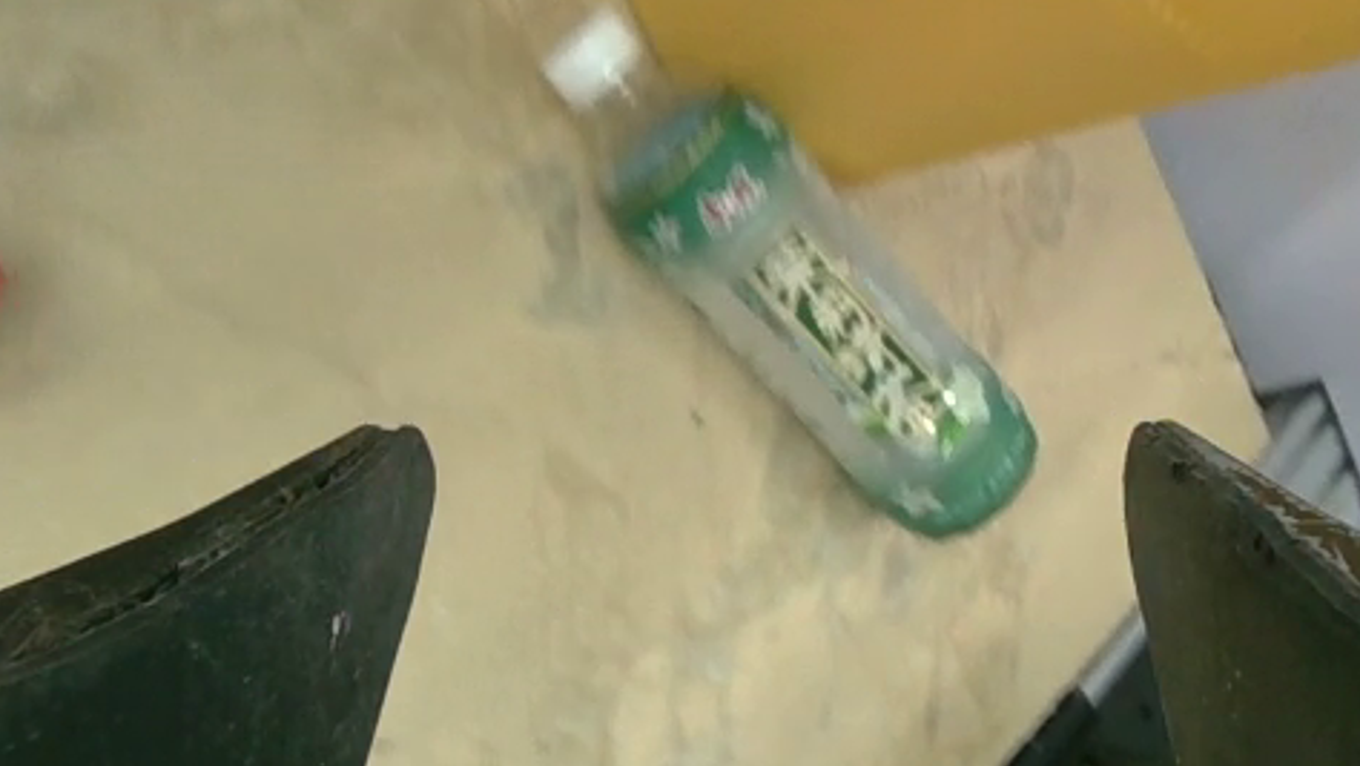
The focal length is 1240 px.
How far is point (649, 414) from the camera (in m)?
0.421
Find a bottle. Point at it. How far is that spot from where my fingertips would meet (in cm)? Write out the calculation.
Where the fingertips would meet: pixel (773, 445), depth ~ 14.8 cm
Bottle: pixel (730, 216), depth ~ 38.7 cm
Ahead = object depth - fingertip depth = 38.7 - 14.8 = 23.9 cm
Right of the fingertips ~ -2.5 cm
Down from the fingertips ~ -3.3 cm
Distance = sqrt(ahead**2 + right**2 + down**2) = sqrt(23.9**2 + (-2.5)**2 + (-3.3)**2) = 24.3 cm
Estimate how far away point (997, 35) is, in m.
0.349
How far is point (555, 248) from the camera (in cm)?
41.0
